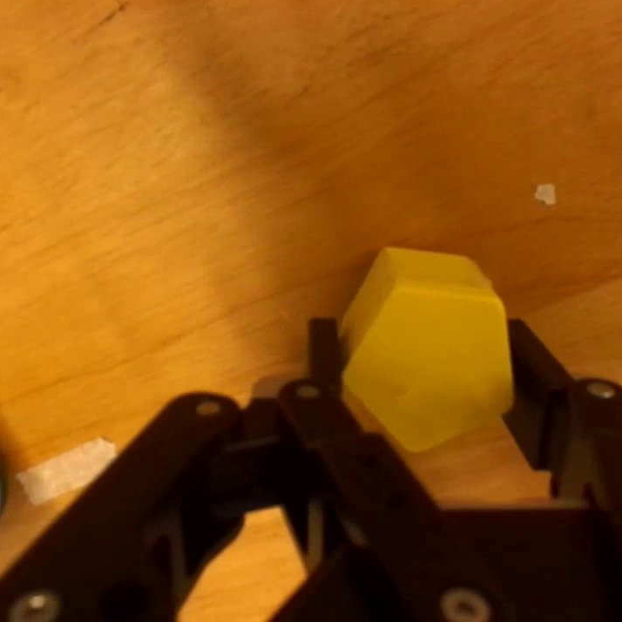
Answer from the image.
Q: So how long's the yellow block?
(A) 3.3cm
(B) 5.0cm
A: B
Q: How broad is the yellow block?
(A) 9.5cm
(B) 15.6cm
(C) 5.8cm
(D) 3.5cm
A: D
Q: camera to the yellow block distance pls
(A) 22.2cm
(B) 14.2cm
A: B
